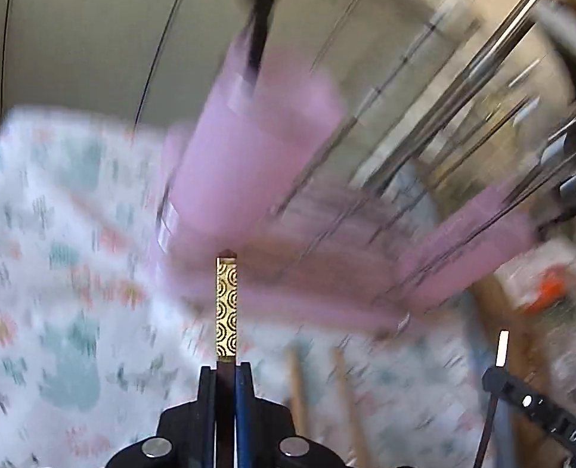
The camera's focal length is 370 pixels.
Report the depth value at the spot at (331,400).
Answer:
10.4 inches
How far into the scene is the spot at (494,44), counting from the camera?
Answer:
18.2 inches
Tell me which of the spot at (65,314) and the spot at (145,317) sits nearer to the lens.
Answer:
The spot at (65,314)
